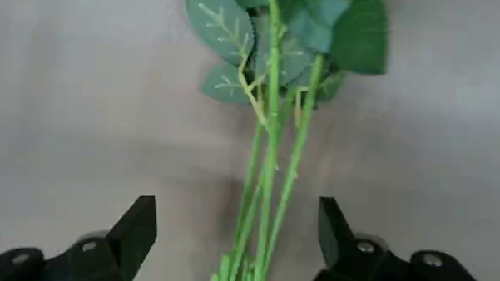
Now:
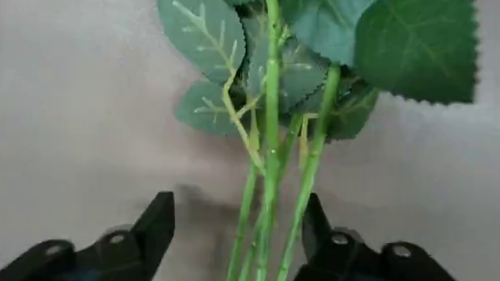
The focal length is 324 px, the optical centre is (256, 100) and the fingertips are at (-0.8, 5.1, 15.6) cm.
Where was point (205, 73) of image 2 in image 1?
[224, 57]
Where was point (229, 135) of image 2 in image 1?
[240, 105]
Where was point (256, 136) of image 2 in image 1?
[262, 105]
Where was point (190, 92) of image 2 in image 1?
[212, 72]
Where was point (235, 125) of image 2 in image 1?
[248, 96]
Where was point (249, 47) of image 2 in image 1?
[256, 39]
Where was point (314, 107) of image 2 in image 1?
[305, 83]
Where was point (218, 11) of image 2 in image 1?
[233, 11]
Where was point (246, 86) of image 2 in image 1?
[254, 68]
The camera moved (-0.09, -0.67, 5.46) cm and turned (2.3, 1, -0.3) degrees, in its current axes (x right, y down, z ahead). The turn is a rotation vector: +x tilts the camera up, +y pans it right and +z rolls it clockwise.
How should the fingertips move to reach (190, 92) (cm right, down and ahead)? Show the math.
Same point in image 1: (212, 72)
Lens distortion: small
Corrected for the turn = (212, 72) rotated by (-2.3, -1, 0.3) degrees = (206, 85)
Parallax in x = 206 - 190 = 16 px
Pixels from centre = 206 - 256 = -50 px
Depth = (focal length * move right - pixels from centre * move ahead) / parallax = (324 * (-0.09) - (-50) * 5.46) / 16 = (-29.16 - (-273)) / 16 = 243.84 / 16 = 15.2 cm
Right of the camera = (x - centre x) * depth / focal length = (190 - 256) * 15.2 / 324 = -3.1 cm
Down from the camera = (y - centre y) * depth / focal length = (92 - 100) * 15.2 / 324 = -0.4 cm
Offset = (right, down, depth) - fingertips = (-3.1, -0.4, 15.2) - (-0.8, 5.1, 15.6) = (-2.3, -5.5, -0.4) cm
Is that point where the fingertips would close? no
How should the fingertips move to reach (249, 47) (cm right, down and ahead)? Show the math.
Same point in image 1: (256, 39)
Lens distortion: small
Corrected for the turn = (256, 39) rotated by (-2.3, -1, 0.3) degrees = (251, 52)
Parallax in y = 52 - 47 = 5 px, too small to triangulate
Depth by eye ≈ 14.1 cm
Right of the camera = (x - centre x) * depth / focal length = (249 - 256) * 14.1 / 324 = -0.3 cm
Down from the camera = (y - centre y) * depth / focal length = (47 - 100) * 14.1 / 324 = -2.3 cm
Offset = (right, down, depth) - fingertips = (-0.3, -2.3, 14.1) - (-0.8, 5.1, 15.6) = (0.5, -7.4, -1.5) cm
Is that point where the fingertips would close? no
